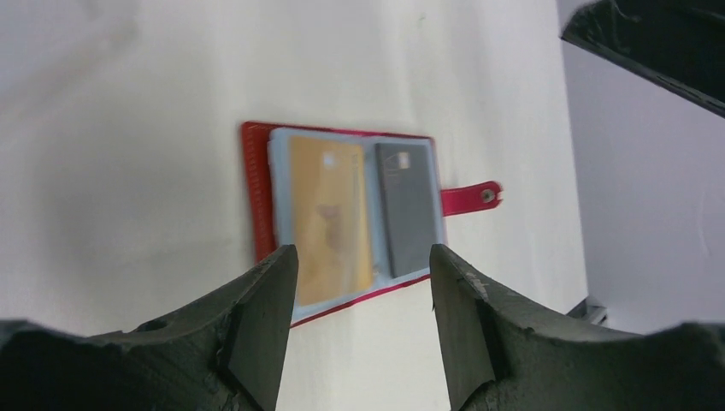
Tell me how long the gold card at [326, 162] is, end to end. ~0.085 metres
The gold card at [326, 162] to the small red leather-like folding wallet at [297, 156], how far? ~0.019 metres
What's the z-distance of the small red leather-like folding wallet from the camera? ~0.188 metres
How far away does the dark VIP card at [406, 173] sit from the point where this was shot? ~0.248 metres
